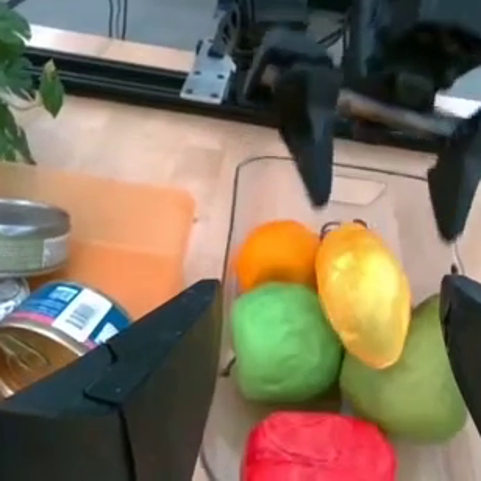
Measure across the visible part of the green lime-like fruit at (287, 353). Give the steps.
Actual size: about 7.2 cm
Opposite edges: (281, 283), (292, 401)
Size in the image = sqrt((292 - 281)^2 + (401 - 283)^2) = 119 px
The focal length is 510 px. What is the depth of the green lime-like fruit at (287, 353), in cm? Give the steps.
Depth = focal length * actual size / size in the image = 510 * 7.2 / 119 = 30.9 cm
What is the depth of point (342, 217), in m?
0.52
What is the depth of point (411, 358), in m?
0.29
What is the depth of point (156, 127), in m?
0.59
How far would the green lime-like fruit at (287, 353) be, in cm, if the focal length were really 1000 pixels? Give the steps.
Depth = focal length * actual size / size in the image = 1000 * 7.2 / 119 = 60.5 cm
